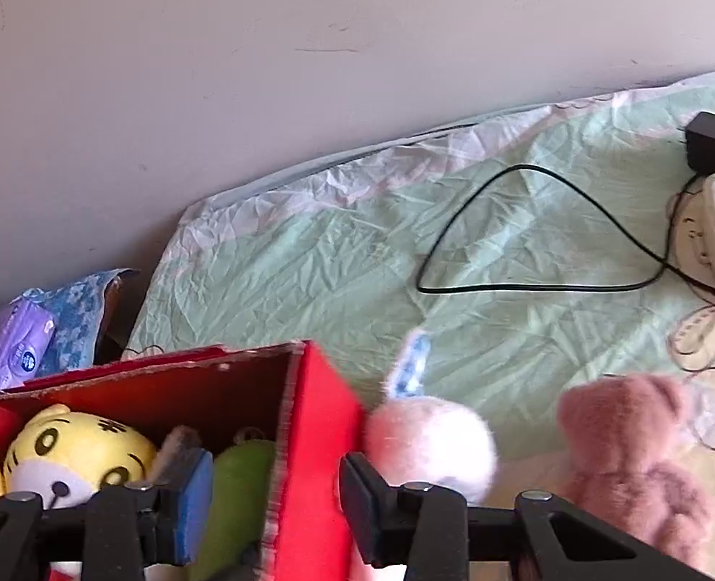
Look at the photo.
Of the two, pixel (425, 540) and pixel (399, 169), the one nearest the camera is pixel (425, 540).
The distance of pixel (254, 186) from pixel (499, 271) is about 31.6 centimeters.
Weighing pixel (520, 3) against pixel (334, 186) for camera distance, the nearer is pixel (520, 3).
The camera sees pixel (301, 73) at a depth of 52.5 centimeters.
Measured from the camera, the farther of pixel (499, 271) and pixel (254, 186) is pixel (254, 186).
